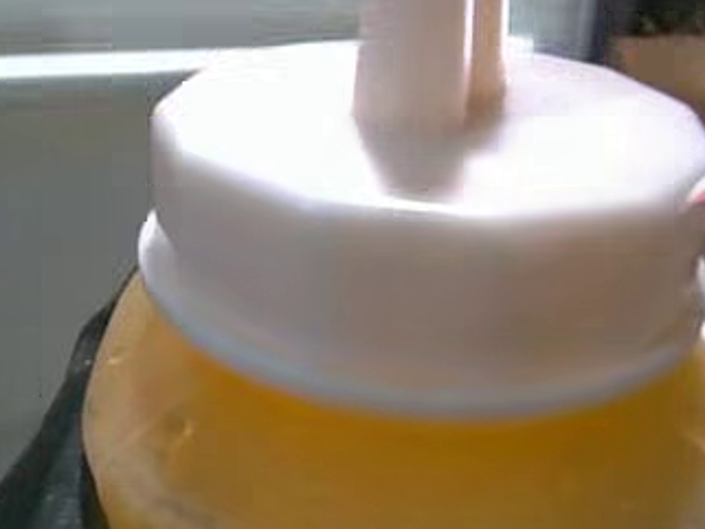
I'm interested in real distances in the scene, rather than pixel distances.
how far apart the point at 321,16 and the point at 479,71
About 327 millimetres apart.
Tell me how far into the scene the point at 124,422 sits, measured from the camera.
Somewhere near 62 millimetres.
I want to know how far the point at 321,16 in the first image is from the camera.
About 378 millimetres from the camera.
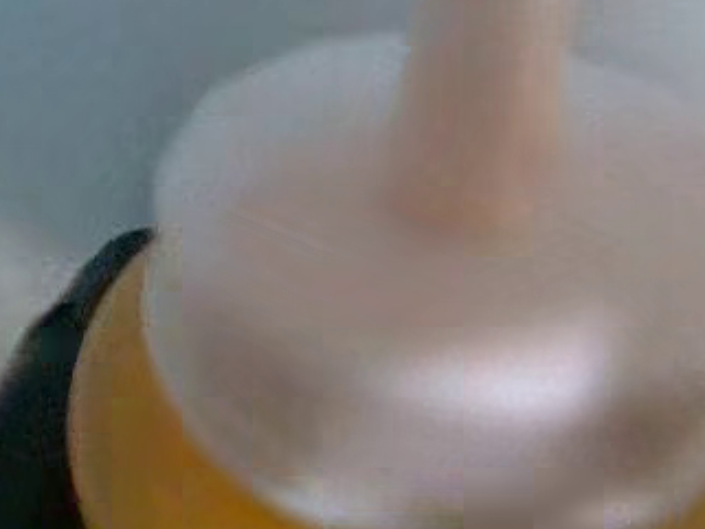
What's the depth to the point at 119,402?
Maybe 62 millimetres.
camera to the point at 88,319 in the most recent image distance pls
The camera is 67 millimetres from the point at 88,319 in the most recent image.
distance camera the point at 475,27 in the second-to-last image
Around 64 millimetres.
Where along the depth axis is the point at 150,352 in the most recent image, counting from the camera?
Maybe 64 millimetres.
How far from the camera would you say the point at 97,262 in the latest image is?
Somewhere near 72 millimetres.
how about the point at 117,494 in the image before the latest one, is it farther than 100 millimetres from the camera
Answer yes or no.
No
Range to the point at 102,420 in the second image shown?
It's 61 millimetres away.
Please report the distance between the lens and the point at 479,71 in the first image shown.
About 65 millimetres.
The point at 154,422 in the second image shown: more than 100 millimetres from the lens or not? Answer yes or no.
No
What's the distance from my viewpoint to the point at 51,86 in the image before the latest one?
The depth is 334 millimetres.
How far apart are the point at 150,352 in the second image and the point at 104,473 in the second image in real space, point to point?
Best guess: 9 millimetres.
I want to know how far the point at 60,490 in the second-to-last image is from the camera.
The point at 60,490 in the second-to-last image sits about 60 millimetres away.
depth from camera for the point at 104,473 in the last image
It's about 59 millimetres away.
